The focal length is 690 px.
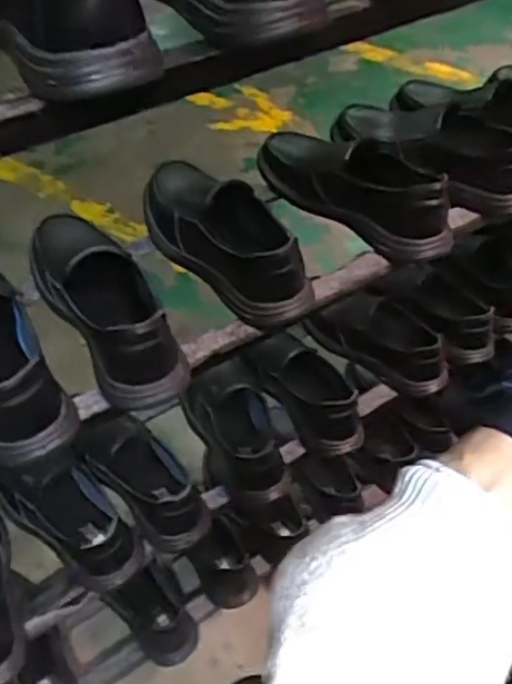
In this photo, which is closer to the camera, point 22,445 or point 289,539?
point 22,445

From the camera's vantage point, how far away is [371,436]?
1439 mm

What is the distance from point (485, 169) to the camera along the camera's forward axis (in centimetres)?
84.3

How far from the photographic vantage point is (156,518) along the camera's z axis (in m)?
0.847

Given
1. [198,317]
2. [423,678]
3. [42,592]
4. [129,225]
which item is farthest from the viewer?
[129,225]

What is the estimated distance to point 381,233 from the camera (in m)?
0.803

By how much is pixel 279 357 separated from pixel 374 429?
0.495 metres

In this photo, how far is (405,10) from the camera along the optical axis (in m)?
0.566

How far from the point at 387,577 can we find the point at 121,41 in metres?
0.344

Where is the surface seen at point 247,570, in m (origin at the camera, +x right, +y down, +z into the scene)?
(-0.015, 0.389, 1.182)

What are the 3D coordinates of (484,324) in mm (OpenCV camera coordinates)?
(358, -28, 1078)

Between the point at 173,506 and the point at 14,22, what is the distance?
0.577 meters

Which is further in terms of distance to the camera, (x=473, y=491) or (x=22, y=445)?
(x=22, y=445)

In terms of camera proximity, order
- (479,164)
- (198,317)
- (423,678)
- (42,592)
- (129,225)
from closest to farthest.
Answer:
(423,678) → (479,164) → (42,592) → (198,317) → (129,225)

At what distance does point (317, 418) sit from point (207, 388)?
0.550 feet

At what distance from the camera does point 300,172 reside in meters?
0.912

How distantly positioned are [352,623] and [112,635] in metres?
1.097

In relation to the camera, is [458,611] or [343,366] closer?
[458,611]

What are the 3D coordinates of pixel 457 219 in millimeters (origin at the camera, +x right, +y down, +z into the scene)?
(253, -154, 862)

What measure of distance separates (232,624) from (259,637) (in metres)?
0.056

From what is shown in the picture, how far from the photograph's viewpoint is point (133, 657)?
1132 millimetres

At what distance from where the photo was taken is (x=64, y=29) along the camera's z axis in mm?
399

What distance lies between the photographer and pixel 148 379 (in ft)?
2.044
